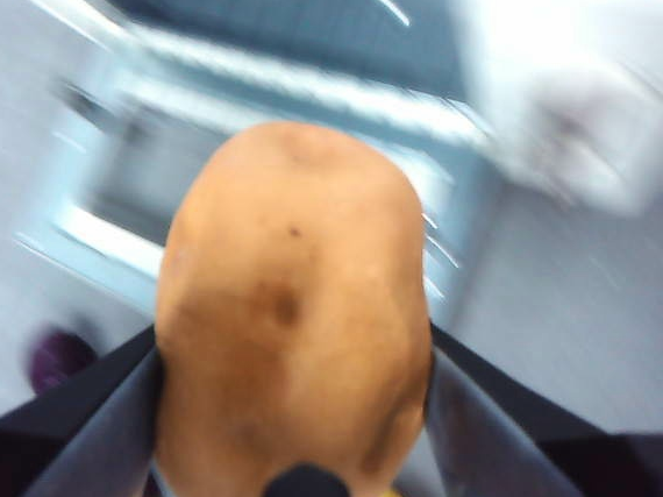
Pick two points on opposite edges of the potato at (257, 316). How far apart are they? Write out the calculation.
True span ≈ 5.4 cm
Edges: (157, 316), (427, 316)
Span in pixels = 427 - 157 = 270 px
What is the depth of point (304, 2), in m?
0.332
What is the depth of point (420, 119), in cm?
29.5
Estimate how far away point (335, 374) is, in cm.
8.8
